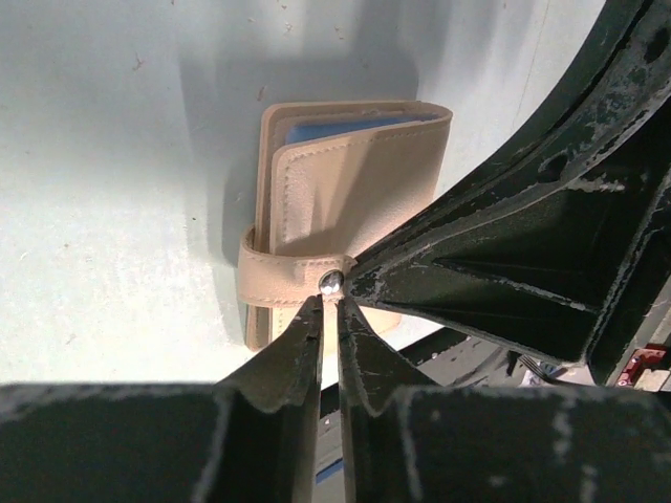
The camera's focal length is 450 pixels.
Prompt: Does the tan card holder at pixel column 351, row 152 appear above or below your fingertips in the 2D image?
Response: Above.

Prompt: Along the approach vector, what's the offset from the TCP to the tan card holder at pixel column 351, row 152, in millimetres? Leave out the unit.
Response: 37

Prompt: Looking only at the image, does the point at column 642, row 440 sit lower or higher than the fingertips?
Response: Lower.

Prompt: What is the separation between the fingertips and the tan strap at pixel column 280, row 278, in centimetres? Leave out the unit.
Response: 2

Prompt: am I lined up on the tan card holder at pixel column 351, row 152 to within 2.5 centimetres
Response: No.

